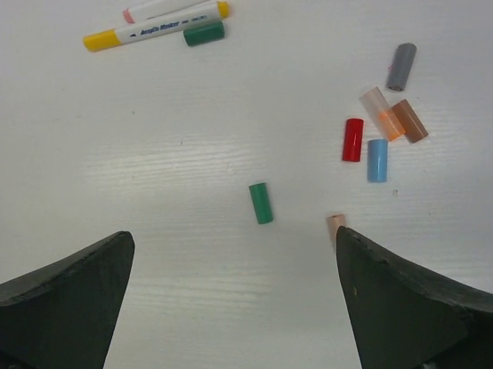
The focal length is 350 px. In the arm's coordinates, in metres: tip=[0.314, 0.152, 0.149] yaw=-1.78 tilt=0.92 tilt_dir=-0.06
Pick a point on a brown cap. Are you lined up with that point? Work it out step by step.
Brown cap: pixel (416, 132)
Where the gripper would land if it went straight down: (270, 222)
Error right in the picture ≈ 0.103 m
Error up in the picture ≈ 0.062 m
Picture right, in the arm's axes = (cos(yaw), sin(yaw)) = (cos(-1.78), sin(-1.78)) = (-0.208, -0.978)
Picture up, in the arm's axes = (-sin(yaw), cos(yaw)) = (0.978, -0.208)
Move = error right × picture right + error up × picture up = 0.103 × (-0.208, -0.978) + 0.062 × (0.978, -0.208) = (0.039, -0.114) m
Goal = tip + move = (0.314, 0.152) + (0.039, -0.114) = (0.353, 0.038) m
Length of the move = √(0.039² + (-0.114)²) = 0.120 m
Lined up (within 0.02 m)? 0.120 ≥ 0.02, so no
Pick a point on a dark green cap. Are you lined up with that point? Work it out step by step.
Dark green cap: pixel (211, 32)
Where the gripper would land if it went straight down: (270, 222)
Error right in the picture ≈ -0.042 m
Error up in the picture ≈ 0.145 m
Picture right, in the arm's axes = (cos(yaw), sin(yaw)) = (cos(-1.78), sin(-1.78)) = (-0.208, -0.978)
Picture up, in the arm's axes = (-sin(yaw), cos(yaw)) = (0.978, -0.208)
Move = error right × picture right + error up × picture up = -0.042 × (-0.208, -0.978) + 0.145 × (0.978, -0.208) = (0.151, 0.011) m
Goal = tip + move = (0.314, 0.152) + (0.151, 0.011) = (0.465, 0.163) m
Length of the move = √(0.151² + 0.011²) = 0.151 m
Lined up (within 0.02 m)? 0.151 ≥ 0.02, so no
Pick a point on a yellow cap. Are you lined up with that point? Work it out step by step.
Yellow cap: pixel (106, 39)
Where the gripper would land if it went straight down: (270, 222)
Error right in the picture ≈ -0.130 m
Error up in the picture ≈ 0.148 m
Picture right, in the arm's axes = (cos(yaw), sin(yaw)) = (cos(-1.78), sin(-1.78)) = (-0.208, -0.978)
Picture up, in the arm's axes = (-sin(yaw), cos(yaw)) = (0.978, -0.208)
Move = error right × picture right + error up × picture up = -0.130 × (-0.208, -0.978) + 0.148 × (0.978, -0.208) = (0.172, 0.096) m
Goal = tip + move = (0.314, 0.152) + (0.172, 0.096) = (0.486, 0.248) m
Length of the move = √(0.172² + 0.096²) = 0.197 m
Lined up (within 0.02 m)? 0.197 ≥ 0.02, so no
